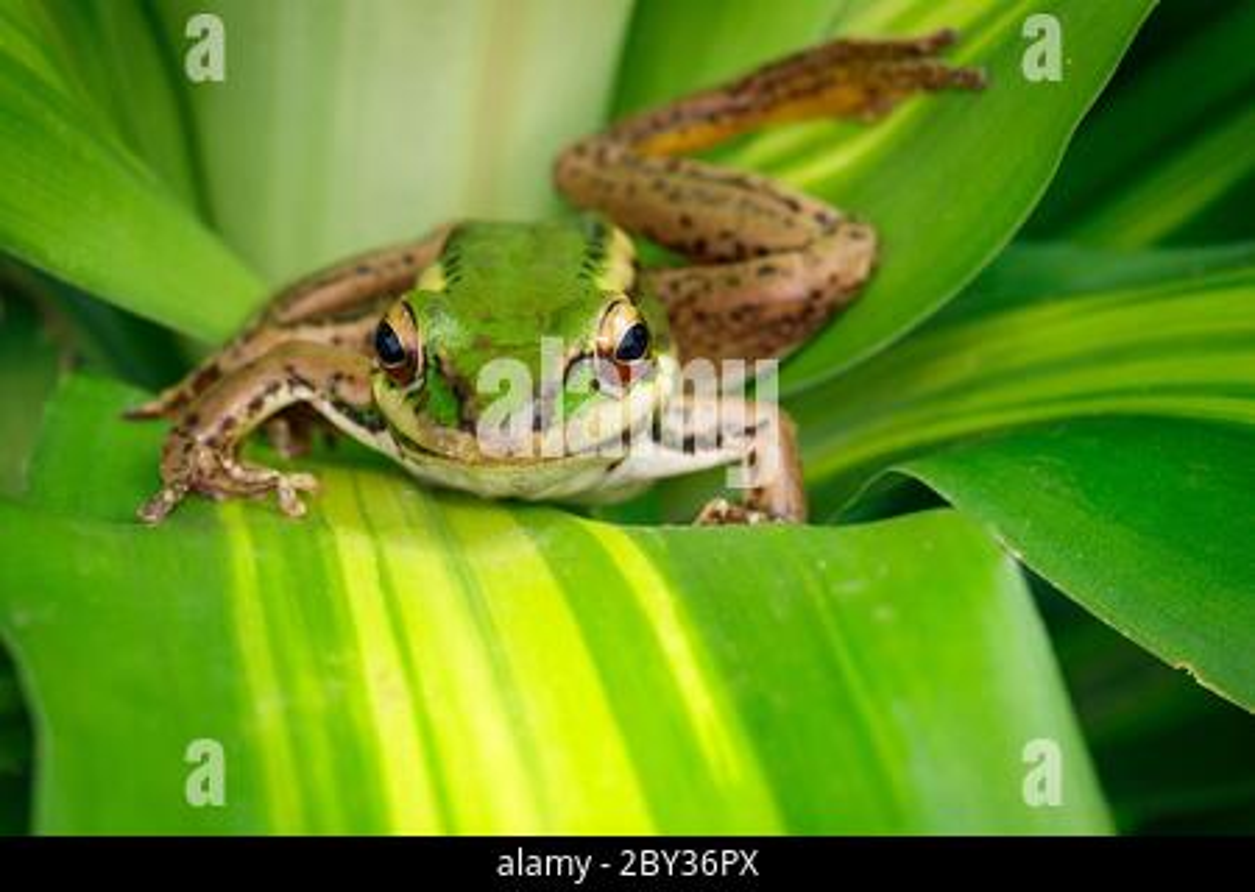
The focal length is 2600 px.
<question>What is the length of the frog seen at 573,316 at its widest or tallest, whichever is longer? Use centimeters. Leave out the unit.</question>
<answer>5.4</answer>
